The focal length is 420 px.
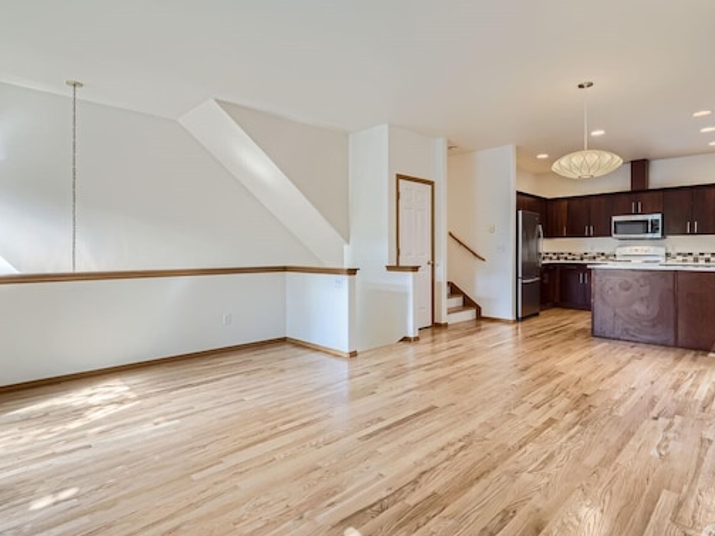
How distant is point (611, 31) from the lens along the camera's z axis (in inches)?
115

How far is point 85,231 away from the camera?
448 cm

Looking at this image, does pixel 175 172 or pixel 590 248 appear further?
pixel 590 248

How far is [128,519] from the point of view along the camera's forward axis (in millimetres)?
1923

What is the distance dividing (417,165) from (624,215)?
4.22 m

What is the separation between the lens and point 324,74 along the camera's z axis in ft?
12.4

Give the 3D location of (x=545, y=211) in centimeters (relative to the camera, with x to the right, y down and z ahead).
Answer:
(378, -115, 812)

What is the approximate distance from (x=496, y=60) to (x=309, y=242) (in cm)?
361

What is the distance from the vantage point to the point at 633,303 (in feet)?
16.2

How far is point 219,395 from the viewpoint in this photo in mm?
3486

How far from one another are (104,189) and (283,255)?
2.25 m

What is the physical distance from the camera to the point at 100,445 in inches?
105

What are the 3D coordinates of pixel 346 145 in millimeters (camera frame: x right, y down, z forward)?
(-145, -1731, 5840)

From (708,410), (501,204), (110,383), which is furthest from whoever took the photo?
(501,204)

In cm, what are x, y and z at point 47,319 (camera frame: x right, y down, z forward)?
(-278, 45, 393)

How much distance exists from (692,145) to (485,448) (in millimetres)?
6572

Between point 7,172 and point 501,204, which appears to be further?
point 501,204

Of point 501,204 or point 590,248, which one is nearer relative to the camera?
point 501,204

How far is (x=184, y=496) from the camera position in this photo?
81.8 inches

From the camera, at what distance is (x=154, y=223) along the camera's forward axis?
488cm

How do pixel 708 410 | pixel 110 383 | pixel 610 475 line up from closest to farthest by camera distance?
pixel 610 475
pixel 708 410
pixel 110 383

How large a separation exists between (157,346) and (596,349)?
16.0 feet

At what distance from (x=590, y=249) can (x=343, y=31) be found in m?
7.00
